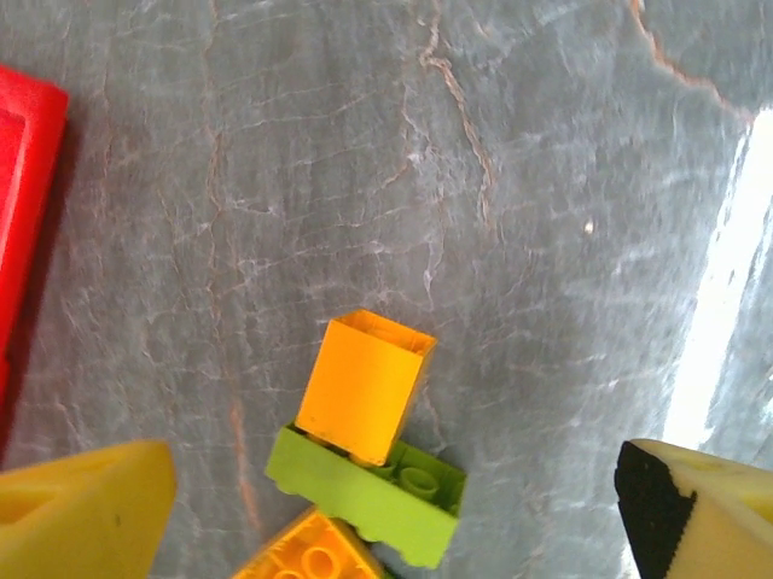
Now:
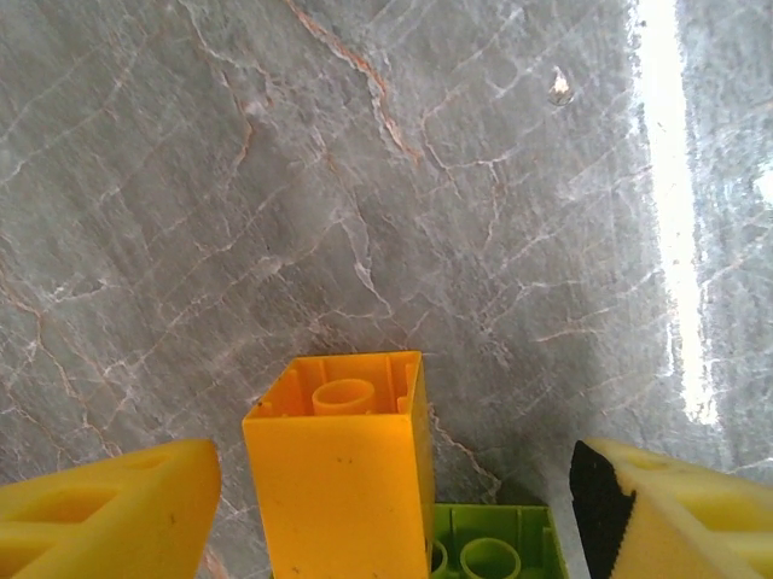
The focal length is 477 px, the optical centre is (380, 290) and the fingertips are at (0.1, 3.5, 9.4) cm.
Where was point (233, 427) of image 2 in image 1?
[299, 333]
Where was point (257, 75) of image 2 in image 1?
[425, 140]
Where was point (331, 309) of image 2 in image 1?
[397, 290]
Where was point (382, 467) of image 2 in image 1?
[392, 380]
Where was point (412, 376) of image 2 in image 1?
[427, 348]
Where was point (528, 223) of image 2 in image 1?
[535, 295]
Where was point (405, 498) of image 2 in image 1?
[396, 403]
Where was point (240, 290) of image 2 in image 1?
[350, 253]
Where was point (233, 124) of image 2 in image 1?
[397, 160]
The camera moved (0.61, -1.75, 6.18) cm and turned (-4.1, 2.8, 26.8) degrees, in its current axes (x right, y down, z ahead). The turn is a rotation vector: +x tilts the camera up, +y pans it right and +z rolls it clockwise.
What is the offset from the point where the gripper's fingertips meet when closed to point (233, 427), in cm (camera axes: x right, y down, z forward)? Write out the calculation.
Same point in image 1: (299, 333)
Lens distortion: small
Without the rotation = (299, 333) rotated by (4.1, -2.8, -26.8) degrees = (297, 337)
Parallax in y = 337 - 427 = -90 px
Pixels from centre = 337 - 290 = 47 px
Depth = (focal length · move down - pixels from centre · move ahead) / parallax = (477 · (-1.75) - 47 · 6.18) / (-90) = (-834.75 - 290.46) / (-90) = -1125.21 / (-90) = 12.5 cm
Right of the camera = (x - centre x) · depth / focal length = (233 - 380) · 12.5 / 477 = -3.9 cm
Down from the camera = (y - centre y) · depth / focal length = (427 - 290) · 12.5 / 477 = 3.6 cm
Offset = (right, down, depth) - fingertips = (-3.9, 3.6, 12.5) - (0.1, 3.5, 9.4) = (-4.0, 0.1, 3.1) cm
Between the fingers? no
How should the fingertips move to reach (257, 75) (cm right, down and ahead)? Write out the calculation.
Same point in image 1: (425, 140)
Lens distortion: small
Without the rotation = (425, 140) rotated by (4.1, -2.8, -26.8) degrees = (321, 104)
Parallax in x = 321 - 257 = 64 px
Pixels from centre = 321 - 380 = -59 px
Depth = (focal length · move right - pixels from centre · move ahead) / parallax = (477 · 0.61 - (-59) · 6.18) / 64 = (290.97 - (-364.62)) / 64 = 655.59 / 64 = 10.2 cm
Right of the camera = (x - centre x) · depth / focal length = (257 - 380) · 10.2 / 477 = -2.6 cm
Down from the camera = (y - centre y) · depth / focal length = (75 - 290) · 10.2 / 477 = -4.6 cm
Offset = (right, down, depth) - fingertips = (-2.6, -4.6, 10.2) - (0.1, 3.5, 9.4) = (-2.7, -8.1, 0.8) cm
Between the fingers? no
